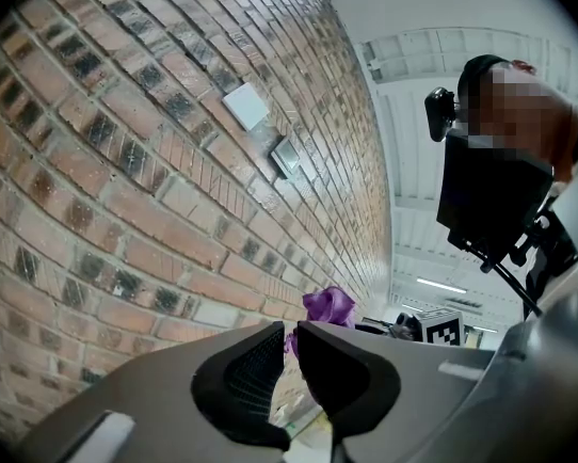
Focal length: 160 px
How far is pixel (343, 309) from where the picture was taken? Roughly is fine. Answer in a sentence.
The distance from the camera to pixel (343, 309) comes out to 216 millimetres.
Tell me: pixel (206, 246) or pixel (165, 144), which is nearer the camera? Answer in a sentence.
Of pixel (165, 144) and pixel (206, 246), the one nearer the lens is pixel (165, 144).
I want to know how far pixel (392, 298) is from the camera. Roughly is fine. Answer in a sentence.
The camera sees pixel (392, 298) at a depth of 3386 millimetres.
Need to know how much deeper pixel (368, 264) is than pixel (229, 106). Roughly is fine. Answer in a sentence.
The distance from the camera to pixel (368, 264) minus the distance to pixel (229, 106) comes out to 1045 millimetres.
Camera-to-pixel (314, 171) range? Roughly is fine. Answer in a sentence.
Pixel (314, 171) lies at roughly 525 millimetres from the camera.
Pixel (229, 106) is how far from pixel (368, 264)? Roughly is fine. Answer in a sentence.
As the crow flies, pixel (368, 264) to pixel (229, 106) is 1434 millimetres.
